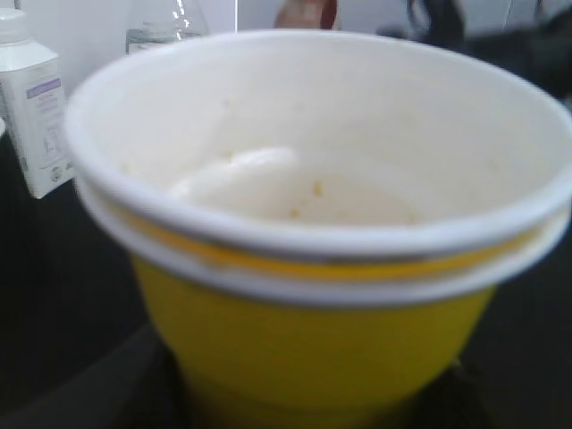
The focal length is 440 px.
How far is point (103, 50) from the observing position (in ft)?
1.54

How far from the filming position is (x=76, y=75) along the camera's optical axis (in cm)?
44.2

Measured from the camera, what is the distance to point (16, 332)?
208 millimetres

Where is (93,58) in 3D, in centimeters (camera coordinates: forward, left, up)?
(45.8, 19.9, 14.6)

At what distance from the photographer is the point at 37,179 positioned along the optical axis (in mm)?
327

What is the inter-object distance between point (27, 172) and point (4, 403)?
0.625 feet

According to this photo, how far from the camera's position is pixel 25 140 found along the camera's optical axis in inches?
12.29

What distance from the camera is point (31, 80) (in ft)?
1.00

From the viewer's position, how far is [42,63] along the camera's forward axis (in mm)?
312

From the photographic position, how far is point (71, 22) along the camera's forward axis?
423 millimetres

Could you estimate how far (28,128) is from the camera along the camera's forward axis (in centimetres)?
31.2

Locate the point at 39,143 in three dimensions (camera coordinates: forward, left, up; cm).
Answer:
(32.4, 18.0, 4.1)

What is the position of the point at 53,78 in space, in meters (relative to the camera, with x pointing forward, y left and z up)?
(0.322, 0.169, 0.088)
